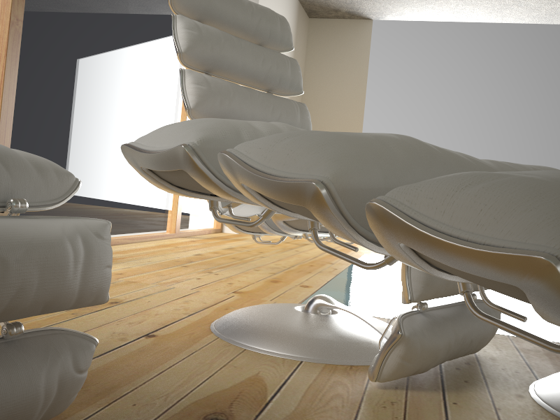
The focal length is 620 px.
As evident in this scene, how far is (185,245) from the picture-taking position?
3756 mm

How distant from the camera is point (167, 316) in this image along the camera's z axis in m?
1.71

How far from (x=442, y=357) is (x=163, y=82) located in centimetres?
294

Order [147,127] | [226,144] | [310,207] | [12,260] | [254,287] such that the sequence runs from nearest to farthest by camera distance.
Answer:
[310,207] → [226,144] → [12,260] → [254,287] → [147,127]

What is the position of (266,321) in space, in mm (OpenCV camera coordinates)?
(-33, 273, 1536)

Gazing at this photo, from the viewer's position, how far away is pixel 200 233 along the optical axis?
4.71 meters

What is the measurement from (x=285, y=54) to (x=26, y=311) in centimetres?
575

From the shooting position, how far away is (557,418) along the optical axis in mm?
1166

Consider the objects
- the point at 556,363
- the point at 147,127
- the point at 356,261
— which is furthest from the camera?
the point at 147,127

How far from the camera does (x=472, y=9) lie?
6.33m

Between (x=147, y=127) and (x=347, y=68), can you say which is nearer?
(x=147, y=127)

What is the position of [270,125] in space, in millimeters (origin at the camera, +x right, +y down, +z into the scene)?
(-9, -85, 622)

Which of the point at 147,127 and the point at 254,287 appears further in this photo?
the point at 147,127

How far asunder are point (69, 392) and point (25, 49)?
2.03 metres

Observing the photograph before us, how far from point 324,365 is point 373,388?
0.15 metres

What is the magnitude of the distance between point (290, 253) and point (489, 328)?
2450 millimetres

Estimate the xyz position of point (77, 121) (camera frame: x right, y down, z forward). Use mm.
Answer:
(-969, -422, 2941)

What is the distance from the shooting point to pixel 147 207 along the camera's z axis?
379 cm

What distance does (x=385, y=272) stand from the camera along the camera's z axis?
3.37 metres

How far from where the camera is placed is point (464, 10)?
252 inches

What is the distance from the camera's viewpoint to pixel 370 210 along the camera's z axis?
37 centimetres

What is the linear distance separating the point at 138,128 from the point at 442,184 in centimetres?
337

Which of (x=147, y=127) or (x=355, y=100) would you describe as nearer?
(x=147, y=127)
